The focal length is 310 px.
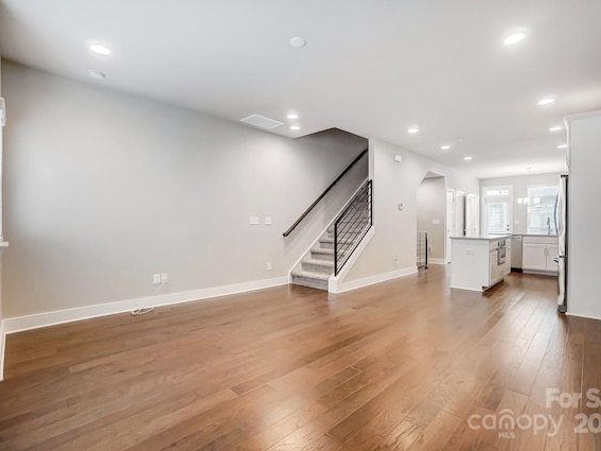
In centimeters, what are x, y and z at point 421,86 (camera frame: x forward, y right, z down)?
(354, 142, -162)

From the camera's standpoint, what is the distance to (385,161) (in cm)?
607

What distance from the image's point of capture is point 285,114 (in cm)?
449

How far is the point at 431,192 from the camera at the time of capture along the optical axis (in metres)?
8.63

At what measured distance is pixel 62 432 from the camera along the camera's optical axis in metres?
1.71

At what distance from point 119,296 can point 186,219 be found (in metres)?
1.26

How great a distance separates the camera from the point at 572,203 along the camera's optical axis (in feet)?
11.6

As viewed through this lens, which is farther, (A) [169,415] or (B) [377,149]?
(B) [377,149]

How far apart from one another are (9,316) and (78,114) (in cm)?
225

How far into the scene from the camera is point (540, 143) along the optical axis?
19.4 feet

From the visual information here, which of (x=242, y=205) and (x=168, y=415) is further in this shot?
(x=242, y=205)

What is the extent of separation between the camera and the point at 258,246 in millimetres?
5286

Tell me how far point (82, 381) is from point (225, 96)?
10.6 feet

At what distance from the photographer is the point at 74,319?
3.62 metres

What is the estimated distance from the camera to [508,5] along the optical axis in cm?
217

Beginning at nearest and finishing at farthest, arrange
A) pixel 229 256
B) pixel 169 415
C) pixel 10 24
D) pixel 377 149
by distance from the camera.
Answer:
pixel 169 415 < pixel 10 24 < pixel 229 256 < pixel 377 149

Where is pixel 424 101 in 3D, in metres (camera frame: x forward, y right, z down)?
(3.99, 1.64, -1.63)

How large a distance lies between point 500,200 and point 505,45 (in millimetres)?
9254

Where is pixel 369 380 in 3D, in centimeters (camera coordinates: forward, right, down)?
(216, 49, 109)

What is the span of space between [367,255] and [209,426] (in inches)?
168

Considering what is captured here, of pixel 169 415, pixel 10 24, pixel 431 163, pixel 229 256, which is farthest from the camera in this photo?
pixel 431 163

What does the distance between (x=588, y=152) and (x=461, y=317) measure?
7.98 feet
